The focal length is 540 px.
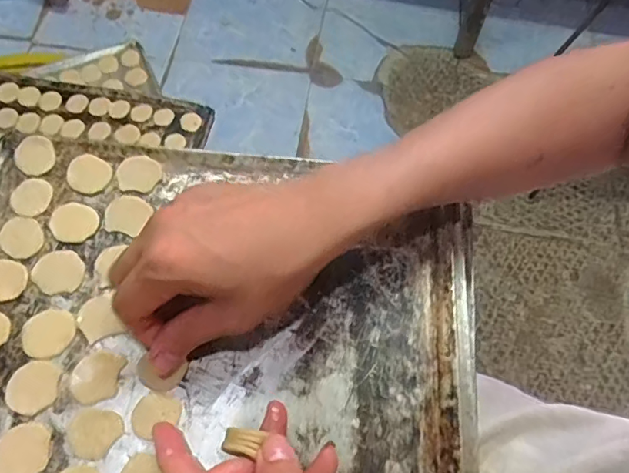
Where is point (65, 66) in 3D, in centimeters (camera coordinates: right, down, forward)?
(-36.5, -24.9, 79.2)

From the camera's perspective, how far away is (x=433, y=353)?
1.126 feet

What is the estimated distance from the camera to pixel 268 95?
148.7 cm

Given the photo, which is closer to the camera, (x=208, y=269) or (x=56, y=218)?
(x=208, y=269)

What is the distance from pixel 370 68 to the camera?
5.177ft

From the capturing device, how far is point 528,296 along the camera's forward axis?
1.252m

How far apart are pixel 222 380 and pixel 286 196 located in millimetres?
127

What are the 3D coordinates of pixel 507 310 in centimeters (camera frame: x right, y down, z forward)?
(44.1, 17.0, 122.8)

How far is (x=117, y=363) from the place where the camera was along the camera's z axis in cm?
33.4

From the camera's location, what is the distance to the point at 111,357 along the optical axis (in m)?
0.335

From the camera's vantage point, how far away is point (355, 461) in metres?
0.318

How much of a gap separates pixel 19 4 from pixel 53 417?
1717mm

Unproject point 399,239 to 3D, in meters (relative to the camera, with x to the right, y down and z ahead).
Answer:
(0.060, 0.002, 0.380)

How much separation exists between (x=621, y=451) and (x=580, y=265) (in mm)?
962

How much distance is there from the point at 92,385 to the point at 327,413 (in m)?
0.144

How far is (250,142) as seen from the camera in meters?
1.454

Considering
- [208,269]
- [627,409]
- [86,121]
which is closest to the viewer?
[208,269]

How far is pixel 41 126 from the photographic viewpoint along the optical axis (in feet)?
2.378

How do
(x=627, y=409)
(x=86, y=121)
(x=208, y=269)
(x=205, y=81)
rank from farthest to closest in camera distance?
(x=205, y=81) → (x=627, y=409) → (x=86, y=121) → (x=208, y=269)

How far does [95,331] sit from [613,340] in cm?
120.5

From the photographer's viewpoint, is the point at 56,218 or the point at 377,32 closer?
the point at 56,218

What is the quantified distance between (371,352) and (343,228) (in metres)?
0.100

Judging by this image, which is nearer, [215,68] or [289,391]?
[289,391]
